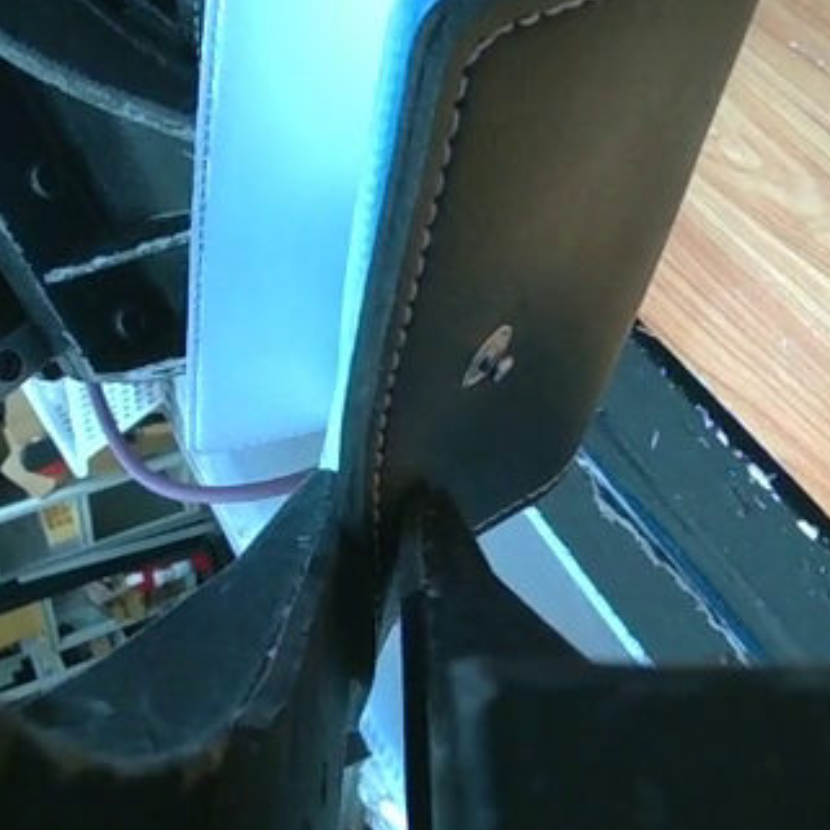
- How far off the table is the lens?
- 9.3 inches.
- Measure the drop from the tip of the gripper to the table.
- 7.2 inches.
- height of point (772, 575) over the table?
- 0.0 inches.
